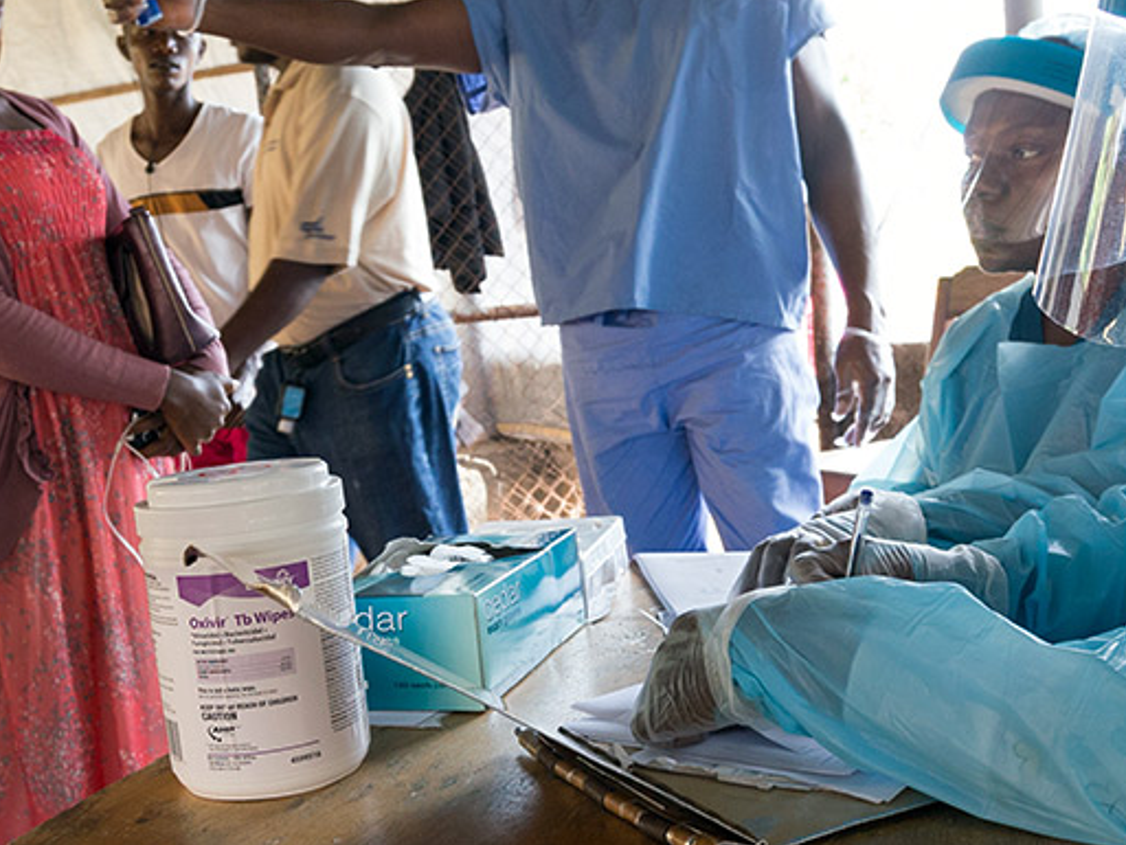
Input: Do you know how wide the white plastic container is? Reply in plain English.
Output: roughly 11.2 centimetres
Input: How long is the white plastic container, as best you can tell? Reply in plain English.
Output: Roughly 19.1 centimetres.
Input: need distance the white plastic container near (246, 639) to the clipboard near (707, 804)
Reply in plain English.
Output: The distance is about 27.4 centimetres.
